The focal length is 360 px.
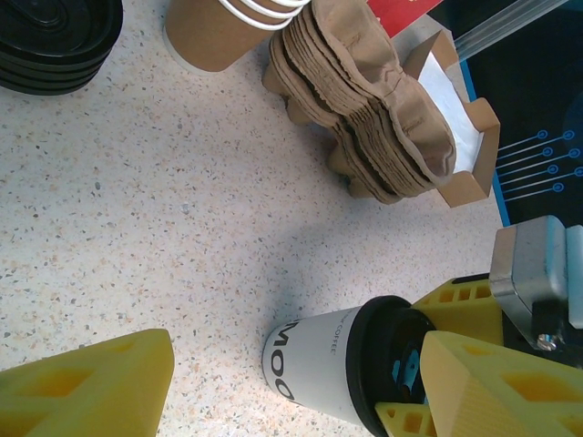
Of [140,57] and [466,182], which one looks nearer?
[140,57]

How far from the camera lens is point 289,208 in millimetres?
349

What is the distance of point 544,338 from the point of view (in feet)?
0.409

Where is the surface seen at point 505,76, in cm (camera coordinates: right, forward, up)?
(45.9, 75.4, 30.5)

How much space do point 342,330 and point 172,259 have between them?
0.134 metres

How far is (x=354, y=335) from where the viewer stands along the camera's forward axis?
0.212 m

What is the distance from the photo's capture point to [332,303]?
35.5cm

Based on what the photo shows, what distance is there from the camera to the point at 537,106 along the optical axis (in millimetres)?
705

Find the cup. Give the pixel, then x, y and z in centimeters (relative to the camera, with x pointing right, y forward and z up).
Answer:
(314,360), at (1.5, 23.2, -9.3)

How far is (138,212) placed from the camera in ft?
0.842

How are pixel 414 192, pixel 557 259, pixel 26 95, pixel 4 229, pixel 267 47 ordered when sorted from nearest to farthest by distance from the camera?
pixel 557 259 < pixel 4 229 < pixel 26 95 < pixel 414 192 < pixel 267 47

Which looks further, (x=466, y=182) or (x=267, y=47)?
(x=466, y=182)

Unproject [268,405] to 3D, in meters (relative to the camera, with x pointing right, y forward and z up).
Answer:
(-0.019, 0.283, -0.151)

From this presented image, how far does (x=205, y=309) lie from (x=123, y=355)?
202 millimetres

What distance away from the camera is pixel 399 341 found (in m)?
0.215

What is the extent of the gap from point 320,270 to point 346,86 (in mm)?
174

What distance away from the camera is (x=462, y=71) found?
0.753 metres

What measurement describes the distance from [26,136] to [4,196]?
0.042m
